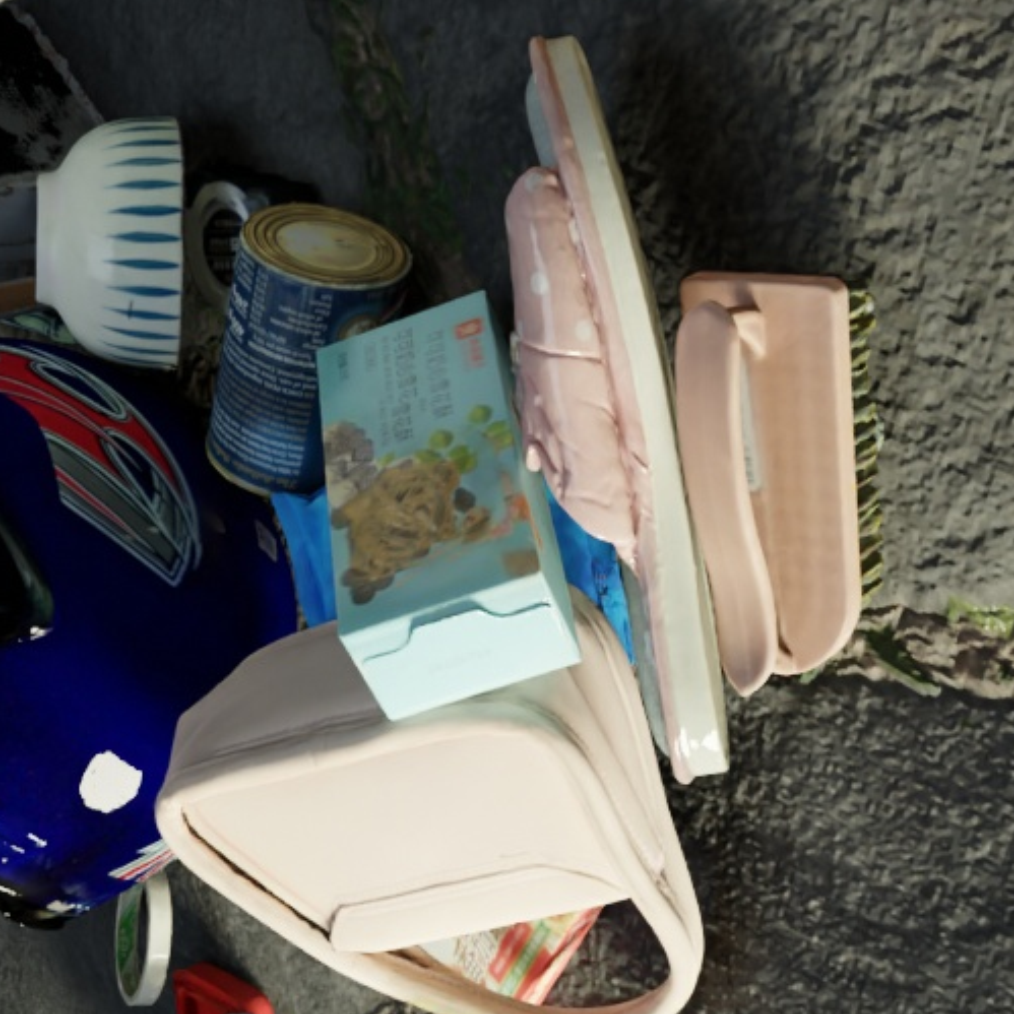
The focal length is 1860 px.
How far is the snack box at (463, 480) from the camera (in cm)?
70.2
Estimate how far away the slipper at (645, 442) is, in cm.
67.4
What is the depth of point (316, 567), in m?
0.755
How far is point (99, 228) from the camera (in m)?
0.834
